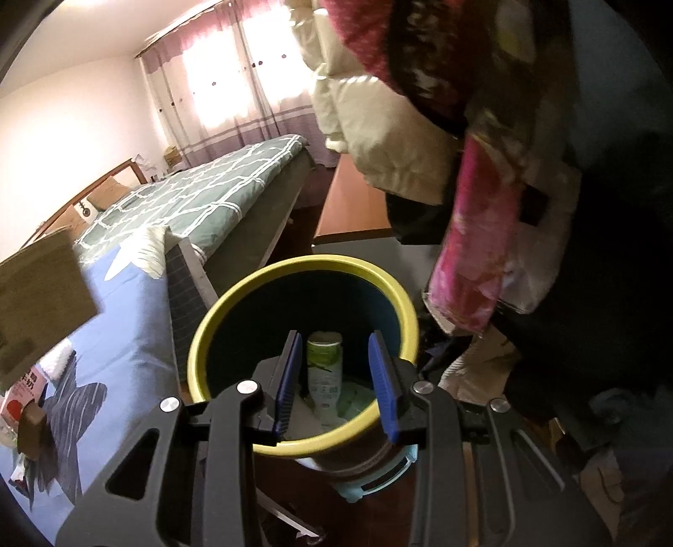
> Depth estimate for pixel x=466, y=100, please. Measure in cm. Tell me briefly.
Pixel x=466, y=100 lies at roughly 12.2 centimetres from the camera.
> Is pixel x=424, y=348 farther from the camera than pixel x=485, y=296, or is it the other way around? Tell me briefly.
Of pixel x=424, y=348 and pixel x=485, y=296, the one with the larger depth is pixel x=424, y=348.
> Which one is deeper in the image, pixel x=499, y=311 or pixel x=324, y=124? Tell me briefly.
Between pixel x=324, y=124 and pixel x=499, y=311, the more distant from the lens is pixel x=324, y=124.
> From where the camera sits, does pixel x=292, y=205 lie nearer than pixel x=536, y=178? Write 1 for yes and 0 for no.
0
